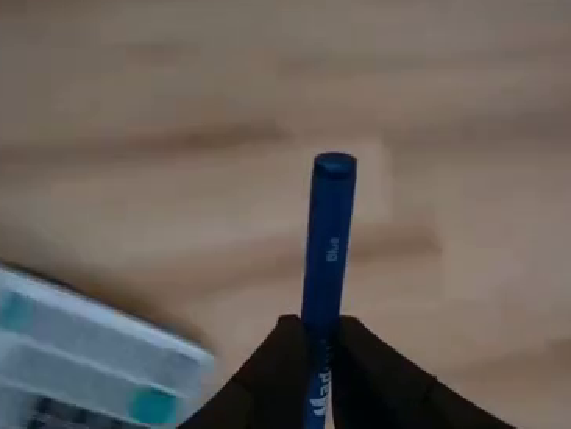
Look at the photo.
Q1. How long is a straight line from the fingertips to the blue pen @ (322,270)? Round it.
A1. It measures 2 cm.

